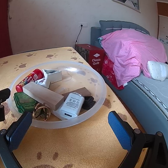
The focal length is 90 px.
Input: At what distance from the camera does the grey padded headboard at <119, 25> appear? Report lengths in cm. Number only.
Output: 138.1
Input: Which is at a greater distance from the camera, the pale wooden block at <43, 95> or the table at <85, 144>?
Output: pale wooden block
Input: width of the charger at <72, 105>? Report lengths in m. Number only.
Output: 0.030
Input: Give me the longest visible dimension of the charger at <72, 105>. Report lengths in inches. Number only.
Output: 2.0
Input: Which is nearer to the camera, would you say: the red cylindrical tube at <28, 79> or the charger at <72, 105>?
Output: charger
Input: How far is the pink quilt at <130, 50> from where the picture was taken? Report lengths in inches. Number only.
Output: 33.8
